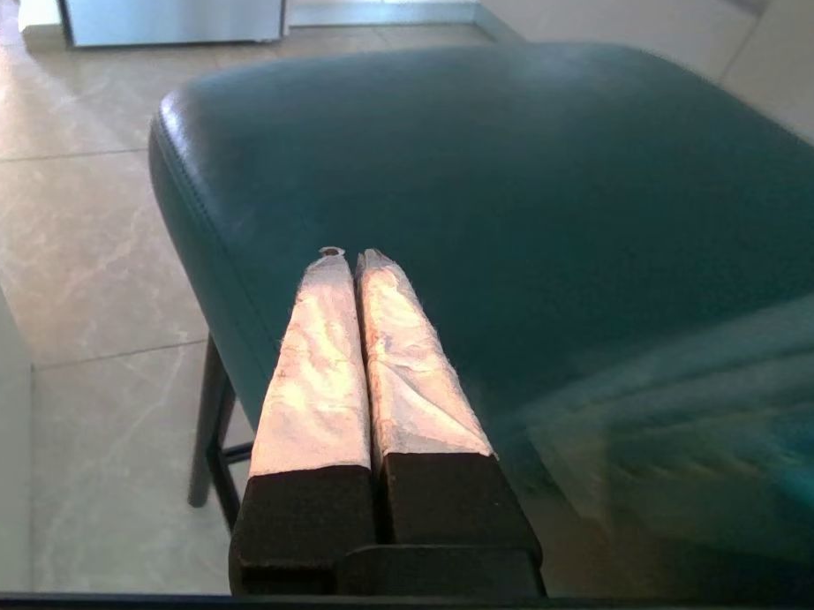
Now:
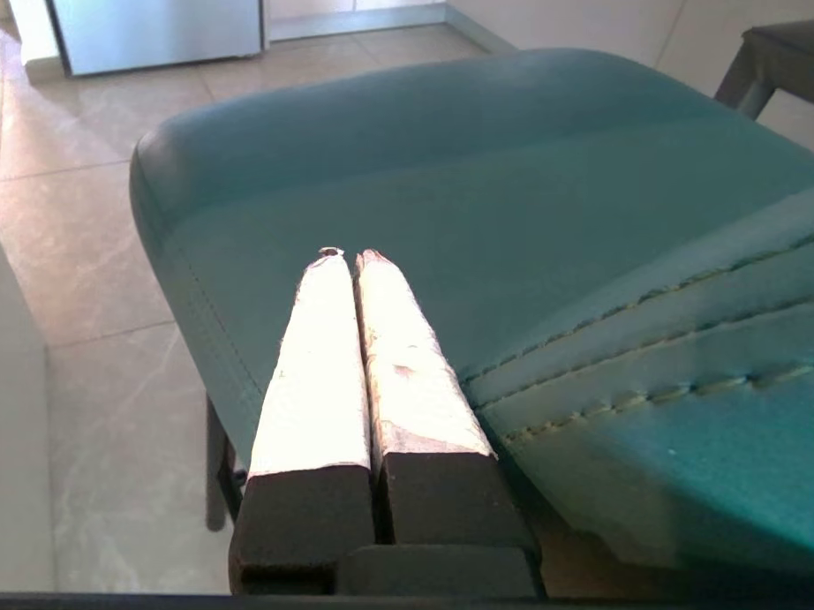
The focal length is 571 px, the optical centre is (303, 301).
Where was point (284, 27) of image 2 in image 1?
[306, 12]
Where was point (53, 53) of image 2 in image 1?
[54, 19]
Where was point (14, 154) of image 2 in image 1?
[5, 131]
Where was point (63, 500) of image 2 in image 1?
[45, 558]
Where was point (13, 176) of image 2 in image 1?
[3, 159]
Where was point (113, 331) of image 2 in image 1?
[109, 352]
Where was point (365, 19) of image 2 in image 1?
[392, 11]
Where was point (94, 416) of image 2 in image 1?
[84, 454]
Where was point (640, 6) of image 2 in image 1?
[699, 32]
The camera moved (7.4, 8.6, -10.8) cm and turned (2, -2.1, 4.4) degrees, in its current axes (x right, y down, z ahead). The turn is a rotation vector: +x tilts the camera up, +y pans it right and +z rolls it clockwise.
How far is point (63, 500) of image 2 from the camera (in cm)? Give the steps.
In image 1: (45, 558)
Lens distortion: small
Without the rotation = (45, 558) rotated by (-2, 2.1, -4.4) degrees = (87, 597)
Parallax in y = 597 - 500 = 97 px
Pixels from centre = 597 - 301 = 296 px
Depth = (focal length · move down - pixels from centre · move ahead) / parallax = (571 · 8.6 - 296 · (-10.8)) / 97 = (4910.6 - (-3196.8)) / 97 = 8107.4 / 97 = 83.6 cm
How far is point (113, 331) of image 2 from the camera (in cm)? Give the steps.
In image 1: (109, 352)
Lens distortion: small
Without the rotation = (109, 352) rotated by (-2, 2.1, -4.4) degrees = (136, 385)
Parallax in y = 385 - 331 = 54 px
Pixels from centre = 385 - 301 = 84 px
Depth = (focal length · move down - pixels from centre · move ahead) / parallax = (571 · 8.6 - 84 · (-10.8)) / 54 = (4910.6 - (-907.2)) / 54 = 5817.8 / 54 = 107.7 cm
